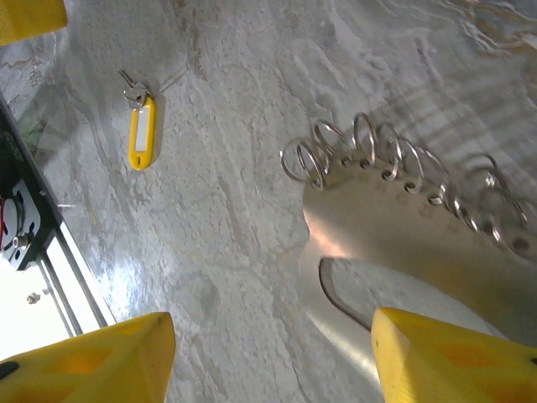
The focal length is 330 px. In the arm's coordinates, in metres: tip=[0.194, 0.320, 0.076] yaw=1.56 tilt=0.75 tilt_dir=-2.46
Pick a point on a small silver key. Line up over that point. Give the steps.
Small silver key: at (137, 92)
Going straight down, the gripper lands at: (342, 293)
Gap right in the image ≈ -0.132 m
Gap up in the image ≈ 0.123 m
Image right, in the arm's axes = (cos(yaw), sin(yaw)) = (cos(1.56), sin(1.56)) = (0.011, 1.000)
Image up, in the arm's axes = (-sin(yaw), cos(yaw)) = (-1.000, 0.011)
Move = gap right × image right + gap up × image up = -0.132 × (0.011, 1.000) + 0.123 × (-1.000, 0.011) = (-0.124, -0.131) m
Goal = tip + move = (0.194, 0.320) + (-0.124, -0.131) = (0.070, 0.189) m
Length of the move = √((-0.124)² + (-0.131)²) = 0.180 m
Already lined up (within 0.02 m)? 0.180 ≥ 0.02, so no
